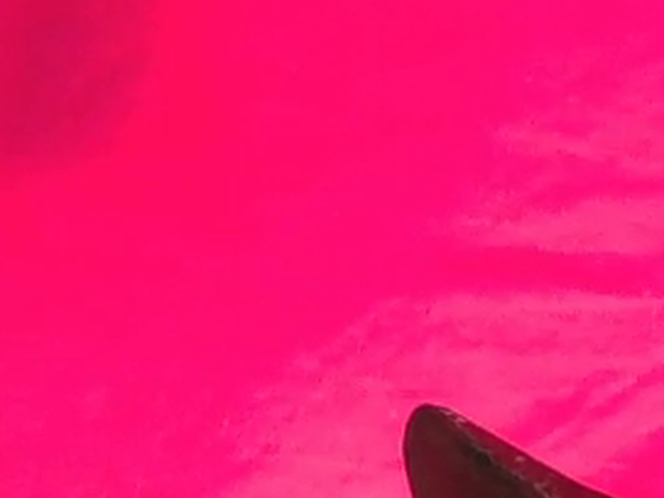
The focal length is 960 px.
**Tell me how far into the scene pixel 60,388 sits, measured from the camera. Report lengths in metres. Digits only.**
0.199

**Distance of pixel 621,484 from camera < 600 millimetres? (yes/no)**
Yes

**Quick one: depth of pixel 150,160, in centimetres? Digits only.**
18.2

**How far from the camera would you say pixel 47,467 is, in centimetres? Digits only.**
20.8

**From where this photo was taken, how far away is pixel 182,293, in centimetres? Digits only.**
20.1

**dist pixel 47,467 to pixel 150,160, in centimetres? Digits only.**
7.7

